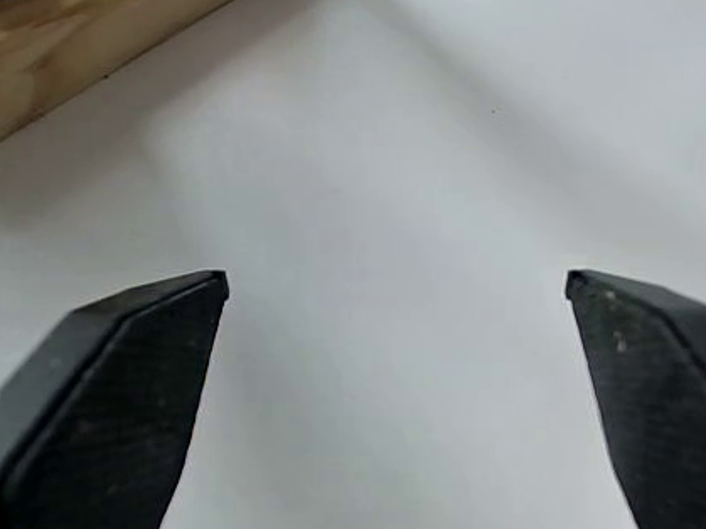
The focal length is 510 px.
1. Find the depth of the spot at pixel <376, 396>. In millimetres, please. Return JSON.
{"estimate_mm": 140}
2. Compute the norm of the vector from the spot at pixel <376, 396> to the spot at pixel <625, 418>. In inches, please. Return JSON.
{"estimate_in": 3.0}
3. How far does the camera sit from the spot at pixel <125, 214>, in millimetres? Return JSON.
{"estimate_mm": 144}
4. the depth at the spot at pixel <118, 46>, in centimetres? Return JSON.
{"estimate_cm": 15.9}
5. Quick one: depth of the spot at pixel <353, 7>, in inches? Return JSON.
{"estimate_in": 8.5}
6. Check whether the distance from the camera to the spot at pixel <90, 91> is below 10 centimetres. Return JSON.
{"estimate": false}
